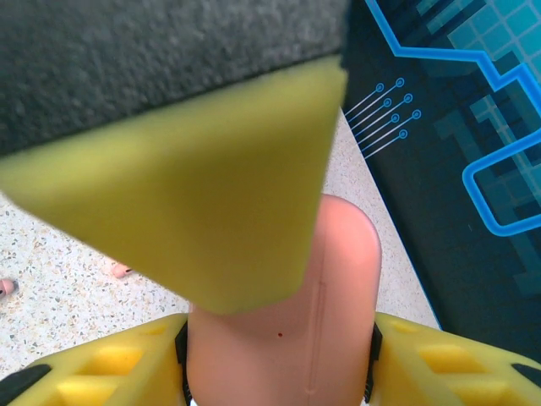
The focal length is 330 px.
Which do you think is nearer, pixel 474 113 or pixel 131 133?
pixel 131 133

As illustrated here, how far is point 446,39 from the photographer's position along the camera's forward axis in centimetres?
57.1

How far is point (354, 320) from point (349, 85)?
2.408 ft

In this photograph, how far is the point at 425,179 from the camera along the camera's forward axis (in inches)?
24.61

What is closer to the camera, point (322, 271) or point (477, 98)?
point (322, 271)

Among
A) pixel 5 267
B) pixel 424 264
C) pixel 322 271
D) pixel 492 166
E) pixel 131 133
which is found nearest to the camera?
pixel 131 133

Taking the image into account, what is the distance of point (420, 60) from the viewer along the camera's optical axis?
60.7 cm

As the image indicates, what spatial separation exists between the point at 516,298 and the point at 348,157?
37.0 centimetres

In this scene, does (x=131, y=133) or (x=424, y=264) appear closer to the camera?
(x=131, y=133)

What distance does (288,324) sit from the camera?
0.233ft

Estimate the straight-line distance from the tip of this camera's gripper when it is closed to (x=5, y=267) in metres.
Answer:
0.29

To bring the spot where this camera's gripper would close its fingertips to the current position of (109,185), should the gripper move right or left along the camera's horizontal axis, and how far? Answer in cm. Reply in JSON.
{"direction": "left", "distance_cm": 1.7}

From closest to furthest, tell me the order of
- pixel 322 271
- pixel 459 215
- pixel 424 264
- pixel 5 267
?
pixel 322 271 < pixel 5 267 < pixel 459 215 < pixel 424 264

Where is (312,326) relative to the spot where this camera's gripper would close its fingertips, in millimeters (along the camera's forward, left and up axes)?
(-22, -7, 9)

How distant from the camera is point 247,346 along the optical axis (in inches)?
2.86

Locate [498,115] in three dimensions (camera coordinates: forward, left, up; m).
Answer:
(0.526, -0.364, 0.146)

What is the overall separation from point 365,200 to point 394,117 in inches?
7.11

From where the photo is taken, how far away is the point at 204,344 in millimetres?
75

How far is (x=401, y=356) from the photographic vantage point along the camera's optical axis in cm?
6.4

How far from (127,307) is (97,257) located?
5.7 centimetres

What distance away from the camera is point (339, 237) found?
2.69 inches

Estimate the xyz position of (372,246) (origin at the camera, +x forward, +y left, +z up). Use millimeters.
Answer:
(70, -21, -8)

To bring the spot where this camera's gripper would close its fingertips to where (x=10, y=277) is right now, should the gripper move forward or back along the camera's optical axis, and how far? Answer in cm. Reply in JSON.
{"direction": "forward", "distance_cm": 18.5}

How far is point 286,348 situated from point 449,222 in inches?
24.33

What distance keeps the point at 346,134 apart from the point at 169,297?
0.49 meters

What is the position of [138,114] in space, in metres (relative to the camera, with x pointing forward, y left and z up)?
(0.032, 0.013, 0.009)

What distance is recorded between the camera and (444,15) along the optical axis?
570mm
